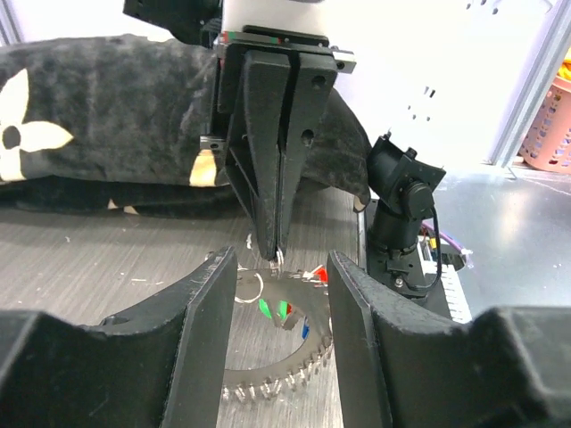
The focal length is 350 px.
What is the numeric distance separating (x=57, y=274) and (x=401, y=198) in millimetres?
424

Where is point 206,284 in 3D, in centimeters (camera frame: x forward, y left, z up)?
(9.9, 2.2, -2.0)

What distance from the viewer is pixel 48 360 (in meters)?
0.036

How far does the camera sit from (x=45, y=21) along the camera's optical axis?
0.683 meters

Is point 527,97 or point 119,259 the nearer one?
point 119,259

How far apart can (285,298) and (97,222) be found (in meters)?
0.394

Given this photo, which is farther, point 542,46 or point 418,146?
point 542,46

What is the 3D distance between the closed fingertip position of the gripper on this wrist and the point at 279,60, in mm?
101

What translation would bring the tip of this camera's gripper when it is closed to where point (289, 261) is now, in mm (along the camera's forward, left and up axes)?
(314, -7, -44)

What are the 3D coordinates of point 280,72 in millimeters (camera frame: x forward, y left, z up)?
(180, 3, 74)

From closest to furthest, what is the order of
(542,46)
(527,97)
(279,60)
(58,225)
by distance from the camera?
(279,60) → (58,225) → (542,46) → (527,97)

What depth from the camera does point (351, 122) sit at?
0.414m

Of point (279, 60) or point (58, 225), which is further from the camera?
point (58, 225)

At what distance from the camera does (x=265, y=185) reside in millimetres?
210

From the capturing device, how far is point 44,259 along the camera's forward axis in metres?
0.441

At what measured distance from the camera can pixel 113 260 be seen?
0.447m

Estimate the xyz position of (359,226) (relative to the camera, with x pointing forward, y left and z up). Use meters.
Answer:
(0.532, -0.111, -0.016)

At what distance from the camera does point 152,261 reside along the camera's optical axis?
0.450m

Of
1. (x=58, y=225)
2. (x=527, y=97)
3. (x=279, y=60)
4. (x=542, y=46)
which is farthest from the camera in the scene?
(x=527, y=97)

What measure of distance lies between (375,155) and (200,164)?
21.6 centimetres

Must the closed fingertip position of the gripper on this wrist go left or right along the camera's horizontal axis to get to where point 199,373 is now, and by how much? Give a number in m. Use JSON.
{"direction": "left", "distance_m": 0.019}

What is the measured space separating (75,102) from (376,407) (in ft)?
1.582

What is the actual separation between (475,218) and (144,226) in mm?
514

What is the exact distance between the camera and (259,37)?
183mm

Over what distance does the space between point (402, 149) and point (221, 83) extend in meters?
0.261

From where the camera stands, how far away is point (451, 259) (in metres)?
0.482

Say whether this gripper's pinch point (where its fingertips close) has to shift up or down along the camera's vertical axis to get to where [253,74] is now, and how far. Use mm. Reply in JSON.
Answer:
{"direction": "up", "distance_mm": 89}
